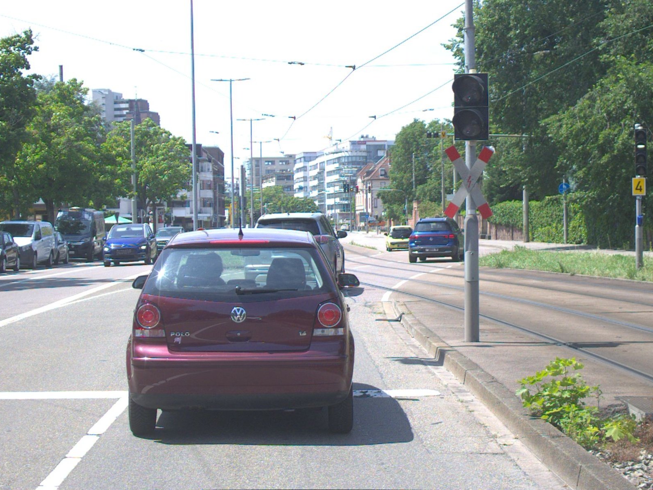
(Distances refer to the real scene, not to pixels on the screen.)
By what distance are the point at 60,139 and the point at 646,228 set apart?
28.4 metres

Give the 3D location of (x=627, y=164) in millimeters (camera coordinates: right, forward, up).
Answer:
(11558, 53943, 3058)

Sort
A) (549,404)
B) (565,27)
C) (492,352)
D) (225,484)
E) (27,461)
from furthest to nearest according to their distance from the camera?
(565,27)
(492,352)
(549,404)
(27,461)
(225,484)

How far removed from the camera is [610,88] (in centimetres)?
5503

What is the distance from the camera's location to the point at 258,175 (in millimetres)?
47594

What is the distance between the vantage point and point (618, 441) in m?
8.63

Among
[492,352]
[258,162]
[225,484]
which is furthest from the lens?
[258,162]

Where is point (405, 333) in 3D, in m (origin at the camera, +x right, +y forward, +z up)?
(1.08, 18.96, -1.19)

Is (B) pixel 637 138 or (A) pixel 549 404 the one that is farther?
(B) pixel 637 138

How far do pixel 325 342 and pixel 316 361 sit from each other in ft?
0.48

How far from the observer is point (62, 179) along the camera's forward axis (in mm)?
76530

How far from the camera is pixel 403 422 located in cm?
1084

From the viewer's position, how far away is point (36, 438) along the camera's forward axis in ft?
32.3

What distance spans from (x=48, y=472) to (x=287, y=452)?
5.42ft

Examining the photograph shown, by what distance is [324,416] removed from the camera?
9242mm

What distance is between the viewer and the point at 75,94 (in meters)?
74.7

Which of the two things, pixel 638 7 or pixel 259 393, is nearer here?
pixel 259 393

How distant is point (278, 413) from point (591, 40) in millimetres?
50405

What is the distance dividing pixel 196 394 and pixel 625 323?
11.0 metres

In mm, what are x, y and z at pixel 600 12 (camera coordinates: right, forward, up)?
(11217, 57397, 9457)

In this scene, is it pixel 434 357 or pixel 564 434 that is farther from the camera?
pixel 434 357

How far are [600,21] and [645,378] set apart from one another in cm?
4681

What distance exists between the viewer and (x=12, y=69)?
187ft
